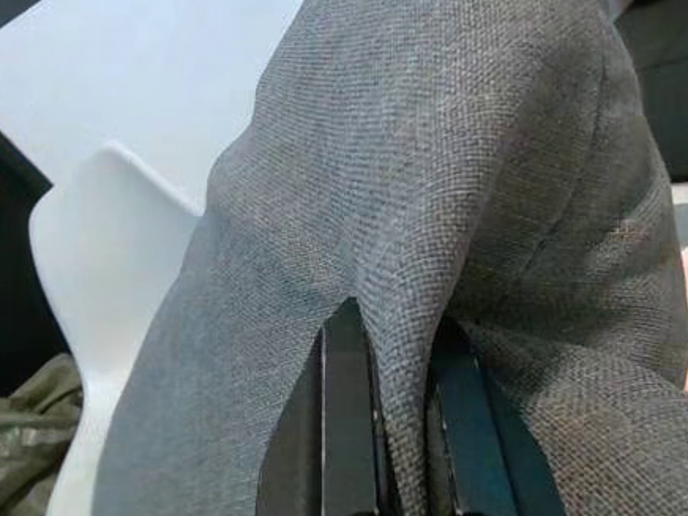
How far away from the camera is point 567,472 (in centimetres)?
9.0

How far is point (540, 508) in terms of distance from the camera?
69 mm

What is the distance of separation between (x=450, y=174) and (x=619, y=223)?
0.047 m

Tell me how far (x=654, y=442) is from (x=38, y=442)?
1240 mm

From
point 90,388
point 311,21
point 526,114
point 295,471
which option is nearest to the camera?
point 295,471

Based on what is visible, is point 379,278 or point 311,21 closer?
point 379,278

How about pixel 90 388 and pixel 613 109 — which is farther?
pixel 90 388

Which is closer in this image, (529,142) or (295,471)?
(295,471)

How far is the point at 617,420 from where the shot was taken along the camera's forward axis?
0.092 meters

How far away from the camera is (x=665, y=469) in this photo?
0.085 metres

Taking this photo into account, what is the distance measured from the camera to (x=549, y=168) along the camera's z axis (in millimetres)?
109

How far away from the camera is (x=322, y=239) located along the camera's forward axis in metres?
0.119

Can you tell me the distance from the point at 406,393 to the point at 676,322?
73 millimetres

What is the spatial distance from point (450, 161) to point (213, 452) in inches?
3.53

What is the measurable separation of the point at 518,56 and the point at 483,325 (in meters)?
0.046

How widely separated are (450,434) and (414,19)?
0.249ft

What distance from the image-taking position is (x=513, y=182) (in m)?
0.106

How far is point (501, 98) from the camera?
0.097 m

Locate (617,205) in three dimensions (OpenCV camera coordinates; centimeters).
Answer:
(5.1, -1.0, 11.9)

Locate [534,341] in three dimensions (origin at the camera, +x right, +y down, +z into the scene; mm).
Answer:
(32, 14, 109)

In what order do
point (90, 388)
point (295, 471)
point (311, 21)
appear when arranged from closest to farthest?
point (295, 471) → point (311, 21) → point (90, 388)

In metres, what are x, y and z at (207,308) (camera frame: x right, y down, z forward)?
(-0.034, 0.013, 0.160)

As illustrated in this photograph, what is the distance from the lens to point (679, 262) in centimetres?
12.9
